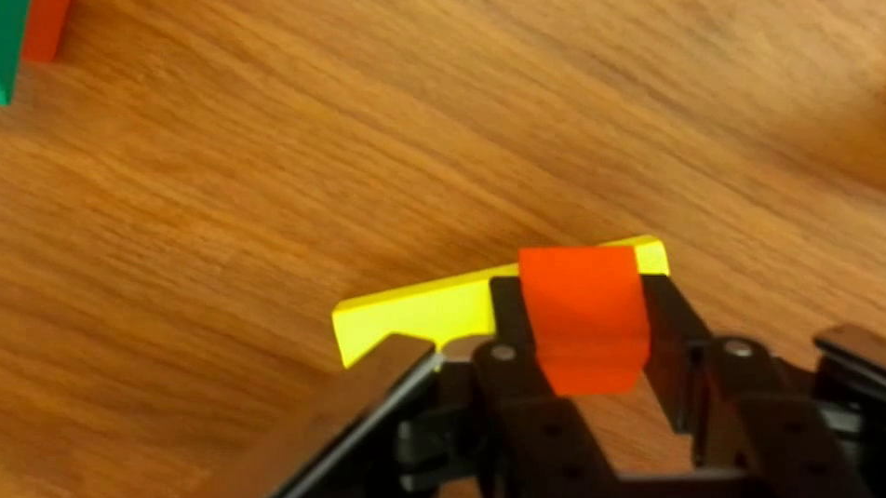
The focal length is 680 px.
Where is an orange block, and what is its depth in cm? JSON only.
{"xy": [582, 281], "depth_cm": 16.3}
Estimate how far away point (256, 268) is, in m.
0.20
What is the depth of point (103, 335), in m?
0.20
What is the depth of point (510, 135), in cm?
19.3
